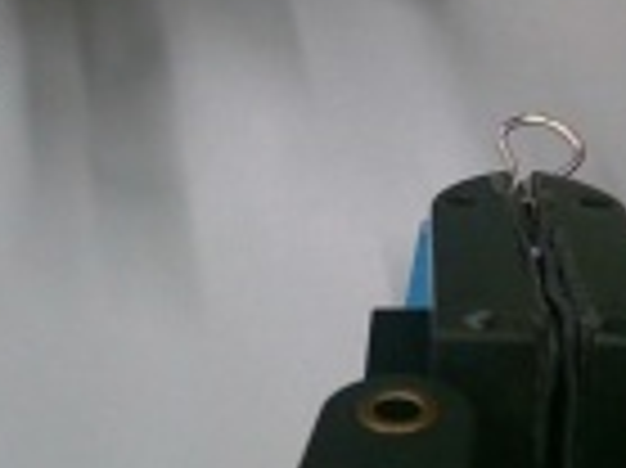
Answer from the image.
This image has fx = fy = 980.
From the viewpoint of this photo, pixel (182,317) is 9.1in away.
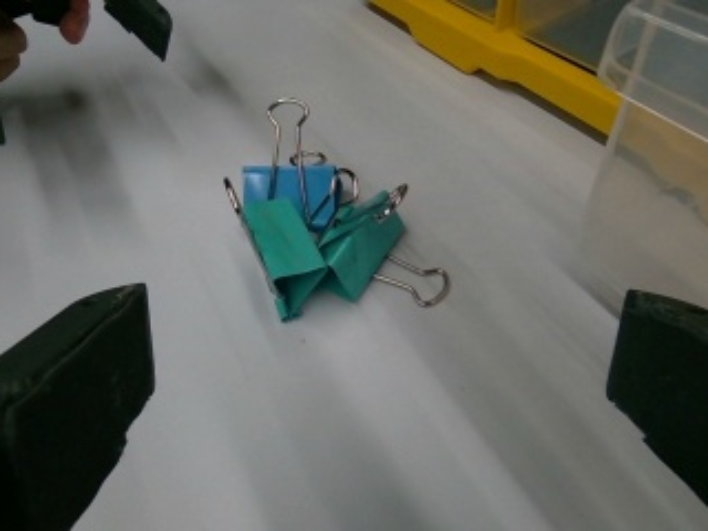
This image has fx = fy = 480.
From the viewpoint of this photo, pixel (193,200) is 9.1in away.
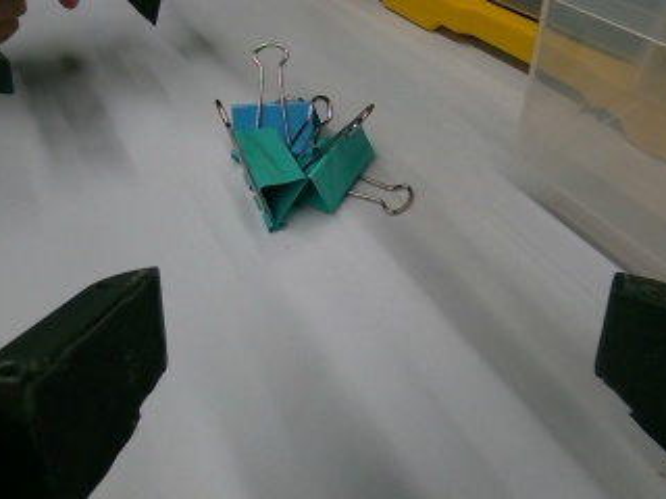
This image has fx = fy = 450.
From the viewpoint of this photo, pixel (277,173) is 7.2in away.
